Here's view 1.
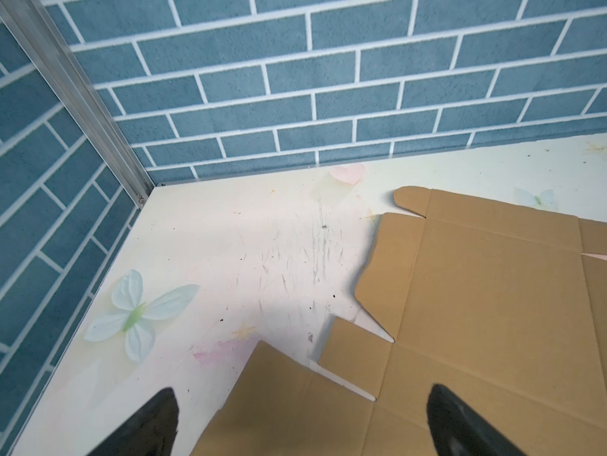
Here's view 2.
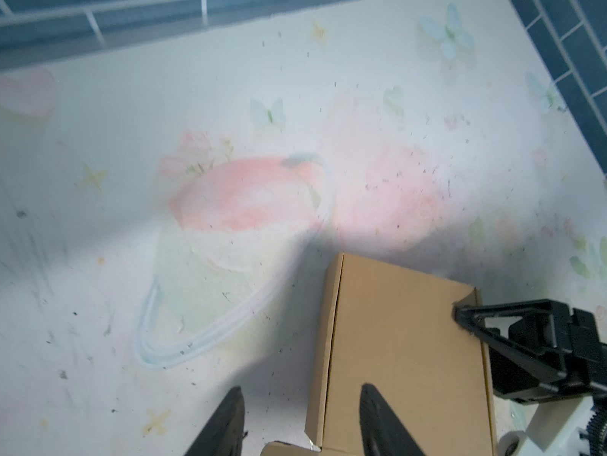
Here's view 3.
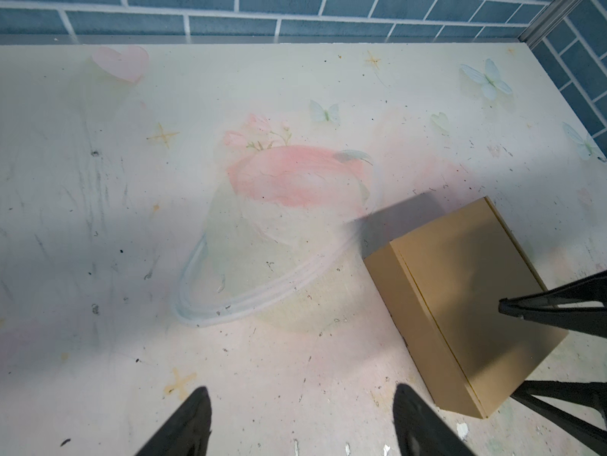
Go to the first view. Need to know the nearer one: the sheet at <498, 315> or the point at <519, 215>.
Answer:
The sheet at <498, 315>.
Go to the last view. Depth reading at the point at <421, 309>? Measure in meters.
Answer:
0.215 m.
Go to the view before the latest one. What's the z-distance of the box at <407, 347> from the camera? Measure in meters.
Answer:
0.227 m.
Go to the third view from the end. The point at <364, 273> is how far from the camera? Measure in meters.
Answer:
0.262 m.
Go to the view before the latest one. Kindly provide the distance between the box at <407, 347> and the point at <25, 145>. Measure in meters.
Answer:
0.378 m.
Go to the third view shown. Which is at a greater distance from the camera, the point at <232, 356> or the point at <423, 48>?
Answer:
The point at <423, 48>.
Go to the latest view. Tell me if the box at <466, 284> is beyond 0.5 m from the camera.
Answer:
No.
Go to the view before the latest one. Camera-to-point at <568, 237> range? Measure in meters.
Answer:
0.432 m.
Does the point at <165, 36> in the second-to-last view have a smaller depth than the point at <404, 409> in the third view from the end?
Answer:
No.
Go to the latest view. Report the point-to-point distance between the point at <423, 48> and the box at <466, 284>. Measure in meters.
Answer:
0.412 m.
